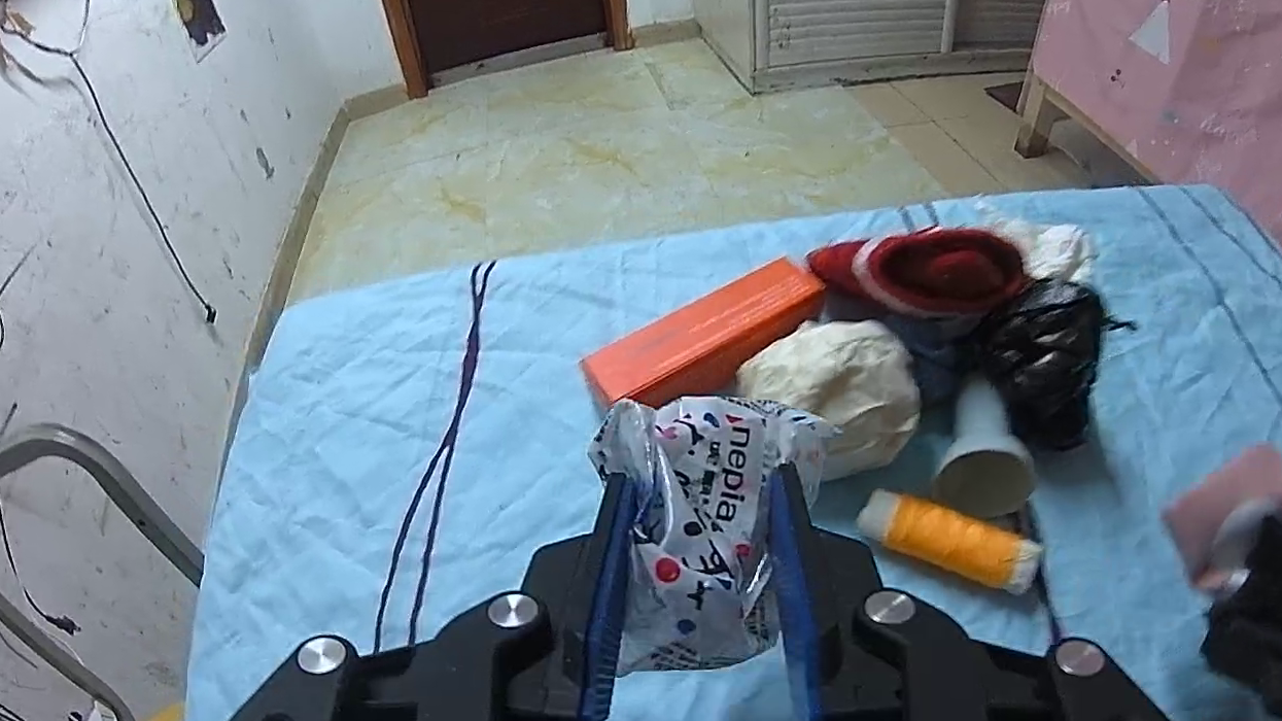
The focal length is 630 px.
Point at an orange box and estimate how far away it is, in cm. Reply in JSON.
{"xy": [693, 351], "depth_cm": 21.4}
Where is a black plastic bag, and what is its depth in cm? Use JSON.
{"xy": [1042, 342], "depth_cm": 18.4}
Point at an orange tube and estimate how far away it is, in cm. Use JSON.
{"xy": [915, 527], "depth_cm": 17.7}
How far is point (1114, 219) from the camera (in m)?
0.284
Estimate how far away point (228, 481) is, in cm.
20.5
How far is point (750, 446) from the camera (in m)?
0.119
